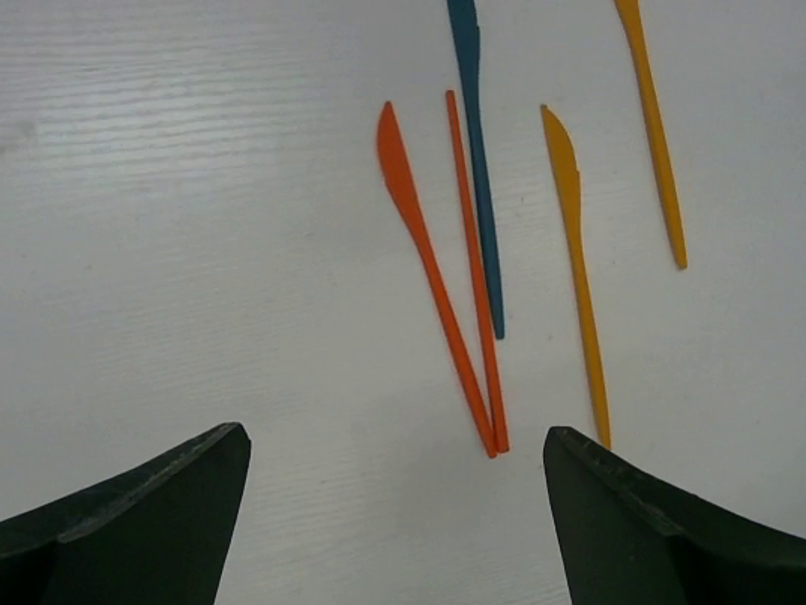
> Approach-axis distance from fingertips to the blue knife at (464,26), please. I need it in millimetres. Tell me briefly.
Still 227 millimetres.
> Sideways distance, fingertips to the blue knife at (464,26), in millimetres? Tell me briefly.
Estimate: 27 millimetres right.
